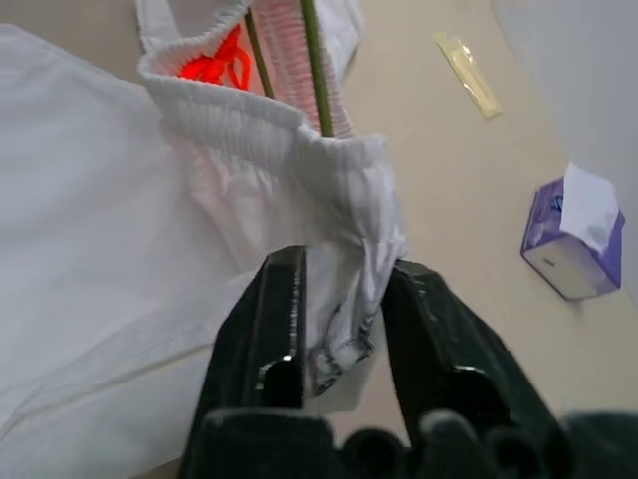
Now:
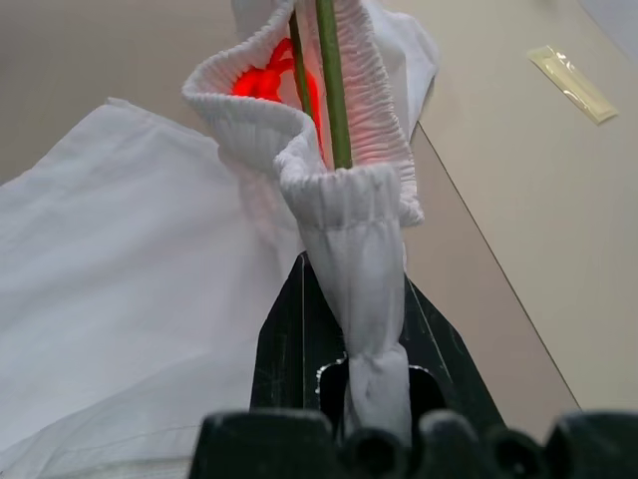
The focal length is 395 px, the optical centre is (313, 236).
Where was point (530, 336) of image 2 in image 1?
hidden
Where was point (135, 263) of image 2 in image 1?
[39, 217]
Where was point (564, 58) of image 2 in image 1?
[469, 52]
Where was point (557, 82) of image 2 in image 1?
[459, 74]
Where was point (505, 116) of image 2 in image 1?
[414, 101]
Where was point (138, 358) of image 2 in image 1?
[45, 318]
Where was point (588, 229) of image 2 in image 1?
[466, 213]
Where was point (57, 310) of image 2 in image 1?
out of view
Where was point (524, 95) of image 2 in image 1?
[432, 82]
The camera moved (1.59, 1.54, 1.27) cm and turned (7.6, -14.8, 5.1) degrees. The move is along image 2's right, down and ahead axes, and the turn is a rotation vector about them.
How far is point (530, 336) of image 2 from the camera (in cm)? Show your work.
In image 1: hidden, so can't triangulate
Estimated depth ≈ 28.7 cm
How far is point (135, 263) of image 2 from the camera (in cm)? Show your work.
In image 1: (39, 217)
Lens distortion: small
Without the rotation = (39, 217) rotated by (-7.6, 14.8, -5.1) degrees = (170, 286)
Parallax in x = 170 − 135 = 35 px
Pixels from centre = 170 − 313 = -143 px
Depth = (focal length × move right − pixels from centre × move ahead) / parallax = (395 × 1.59 − (-143) × 1.27) / 35 = (628.05 − (-181.61)) / 35 = 809.66 / 35 = 23.1 cm
